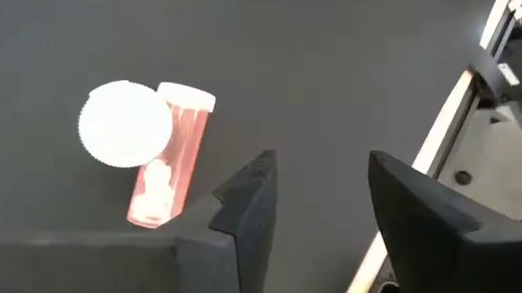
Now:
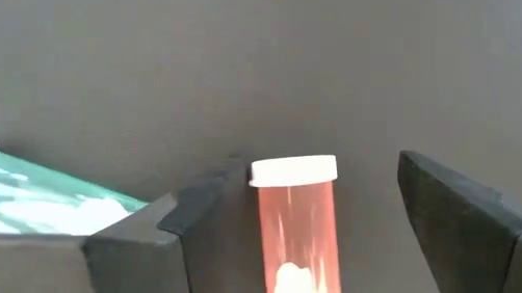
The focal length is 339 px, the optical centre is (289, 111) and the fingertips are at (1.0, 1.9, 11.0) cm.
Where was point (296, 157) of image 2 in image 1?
[191, 88]
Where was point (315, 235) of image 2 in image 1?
[185, 144]
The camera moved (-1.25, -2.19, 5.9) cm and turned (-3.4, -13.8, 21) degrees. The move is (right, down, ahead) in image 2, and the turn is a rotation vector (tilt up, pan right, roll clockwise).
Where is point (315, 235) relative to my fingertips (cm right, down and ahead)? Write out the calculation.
Same point in image 1: (185, 144)
Lens distortion: small
With the camera's turn undone = (185, 144) rotated by (3.4, 13.8, -21) degrees = (282, 142)
Disparity in y = 142 − 235 = -93 px
Pixels from centre = 142 − 111 = 31 px
Depth = (focal length × move down − pixels from centre × move ahead) ÷ disparity = (339 × (-2.19) − 31 × 5.9) ÷ (-93) = (-742.41 − 182.9) ÷ (-93) = -925.31 ÷ (-93) = 9.9 cm
Right of the camera = (x − centre x) × depth ÷ focal length = (315 − 289) × 9.9 ÷ 339 = 0.8 cm
Down from the camera = (y − centre y) × depth ÷ focal length = (235 − 111) × 9.9 ÷ 339 = 3.6 cm
Offset = (right, down, depth) − fingertips = (0.8, 3.6, 9.9) − (1.0, 1.9, 11.0) = (-0.2, 1.7, -1.1) cm
Between the fingers? maybe
